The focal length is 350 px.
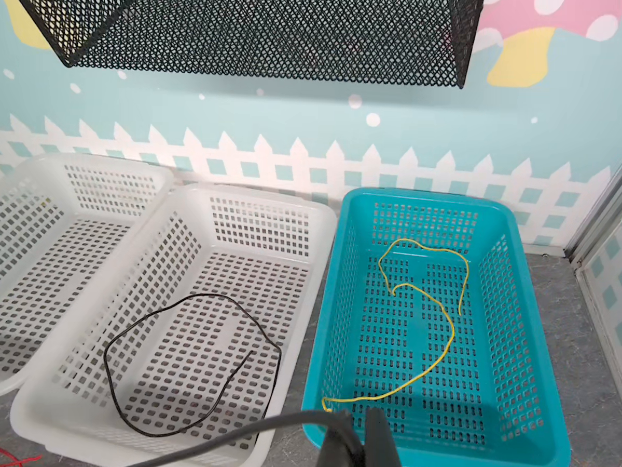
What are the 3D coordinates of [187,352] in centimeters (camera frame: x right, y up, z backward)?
(-17.0, -15.6, -51.9)

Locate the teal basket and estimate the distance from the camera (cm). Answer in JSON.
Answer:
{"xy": [538, 349], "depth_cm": 36.7}

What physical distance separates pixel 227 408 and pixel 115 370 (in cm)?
15.2

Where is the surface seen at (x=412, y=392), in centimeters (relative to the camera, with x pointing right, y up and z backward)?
(13.9, -20.0, -45.0)

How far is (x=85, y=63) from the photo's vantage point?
14.45 inches

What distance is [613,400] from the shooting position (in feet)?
1.363

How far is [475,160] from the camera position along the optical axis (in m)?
0.539

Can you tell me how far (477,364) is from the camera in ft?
1.525

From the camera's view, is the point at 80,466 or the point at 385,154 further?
the point at 385,154

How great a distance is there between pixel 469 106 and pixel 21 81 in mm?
688

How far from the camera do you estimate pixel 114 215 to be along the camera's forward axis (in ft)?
2.288

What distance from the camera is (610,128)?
45.8 cm

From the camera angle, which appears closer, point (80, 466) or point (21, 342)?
point (80, 466)

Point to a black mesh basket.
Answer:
[273,9]

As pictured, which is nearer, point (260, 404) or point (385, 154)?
point (260, 404)

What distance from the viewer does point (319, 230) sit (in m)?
0.560

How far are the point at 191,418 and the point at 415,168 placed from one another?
46.9 cm

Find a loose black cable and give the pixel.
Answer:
[105,364]

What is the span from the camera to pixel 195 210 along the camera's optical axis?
605mm

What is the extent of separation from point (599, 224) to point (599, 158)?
0.117m

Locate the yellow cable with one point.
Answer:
(453, 335)
